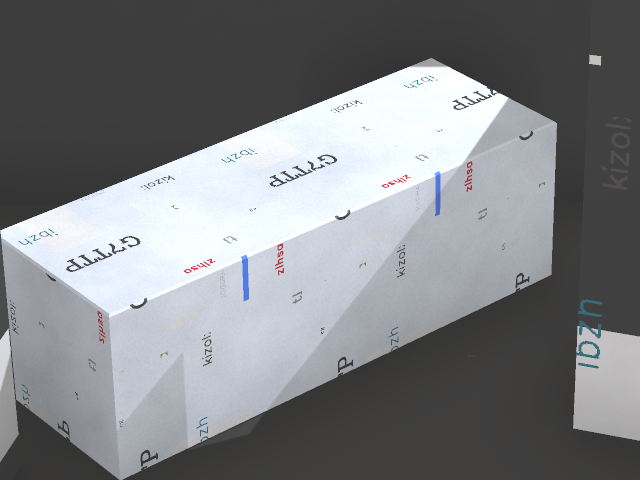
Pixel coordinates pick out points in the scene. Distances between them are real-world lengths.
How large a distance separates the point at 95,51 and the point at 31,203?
76 millimetres

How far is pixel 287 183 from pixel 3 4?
6.12 inches

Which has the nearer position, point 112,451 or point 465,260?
point 112,451

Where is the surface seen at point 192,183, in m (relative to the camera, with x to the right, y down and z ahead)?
(-0.046, -0.021, 0.923)

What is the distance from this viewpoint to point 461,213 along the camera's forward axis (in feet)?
3.100

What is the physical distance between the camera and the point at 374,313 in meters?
0.935

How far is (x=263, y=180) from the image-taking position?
3.033 feet

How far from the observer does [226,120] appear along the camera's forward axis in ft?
3.369

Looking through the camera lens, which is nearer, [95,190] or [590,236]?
[590,236]

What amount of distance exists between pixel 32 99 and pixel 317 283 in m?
0.177

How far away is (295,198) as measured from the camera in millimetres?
913

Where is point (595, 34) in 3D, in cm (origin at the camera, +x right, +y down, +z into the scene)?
(8.9, -6.6, 82.2)

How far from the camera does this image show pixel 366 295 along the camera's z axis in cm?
92.9

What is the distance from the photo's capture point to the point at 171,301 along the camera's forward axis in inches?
34.04

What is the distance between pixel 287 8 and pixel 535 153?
11.8 cm

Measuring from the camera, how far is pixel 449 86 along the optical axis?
3.232ft

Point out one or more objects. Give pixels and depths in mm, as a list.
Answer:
- box (275, 261): 890 mm
